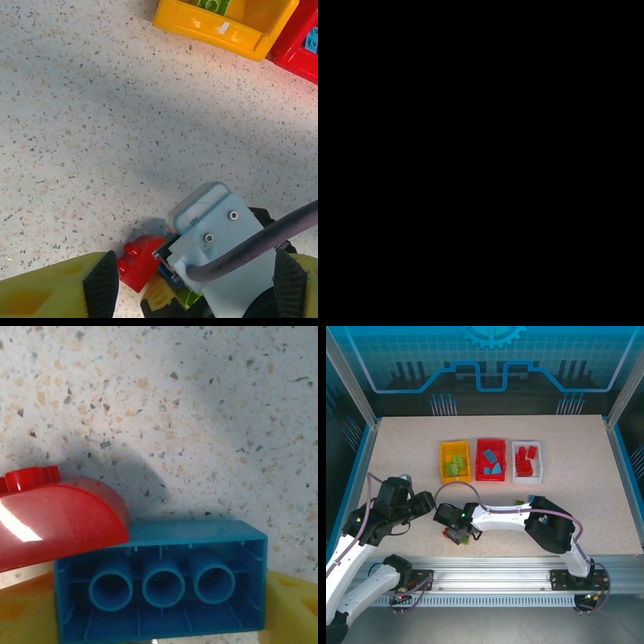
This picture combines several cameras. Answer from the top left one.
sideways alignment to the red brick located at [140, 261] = 4.4 cm left
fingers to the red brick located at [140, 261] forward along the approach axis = 12.2 cm
